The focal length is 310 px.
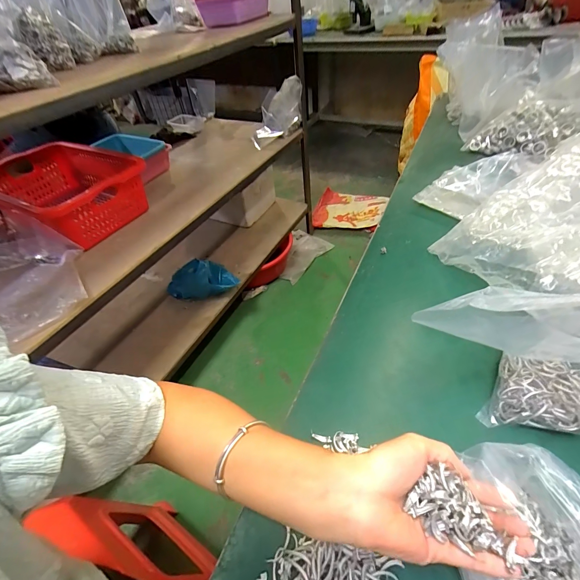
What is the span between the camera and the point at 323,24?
1928mm

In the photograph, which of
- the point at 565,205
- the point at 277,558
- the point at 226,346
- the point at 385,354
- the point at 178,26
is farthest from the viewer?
the point at 226,346

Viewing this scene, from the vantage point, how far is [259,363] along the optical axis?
1.233m

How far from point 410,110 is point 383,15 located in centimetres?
94.2

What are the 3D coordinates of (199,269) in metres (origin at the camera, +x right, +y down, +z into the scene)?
(-0.309, -0.070, 1.048)

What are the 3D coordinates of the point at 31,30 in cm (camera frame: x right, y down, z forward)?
(-54.7, -54.9, 65.5)

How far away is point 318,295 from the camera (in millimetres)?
1410

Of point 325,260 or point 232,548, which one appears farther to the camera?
point 325,260

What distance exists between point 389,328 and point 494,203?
0.265 m

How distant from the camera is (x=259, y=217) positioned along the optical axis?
1.500 m

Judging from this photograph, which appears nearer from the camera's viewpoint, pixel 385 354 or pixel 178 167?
pixel 385 354

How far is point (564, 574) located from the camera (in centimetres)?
24.7

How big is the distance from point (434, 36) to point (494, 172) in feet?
4.913

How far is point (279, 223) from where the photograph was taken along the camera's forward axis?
149.6 centimetres

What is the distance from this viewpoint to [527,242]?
38.8 cm

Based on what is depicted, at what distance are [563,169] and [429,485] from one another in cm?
50.2

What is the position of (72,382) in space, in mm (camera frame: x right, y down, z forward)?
(-163, 70, 232)

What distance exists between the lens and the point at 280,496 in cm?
21.7

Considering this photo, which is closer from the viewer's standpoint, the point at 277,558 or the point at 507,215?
the point at 277,558

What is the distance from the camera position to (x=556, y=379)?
12.83 inches

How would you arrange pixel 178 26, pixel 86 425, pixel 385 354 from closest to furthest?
pixel 86 425 < pixel 385 354 < pixel 178 26

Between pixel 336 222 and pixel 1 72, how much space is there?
4.562ft

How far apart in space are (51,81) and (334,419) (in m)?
0.751
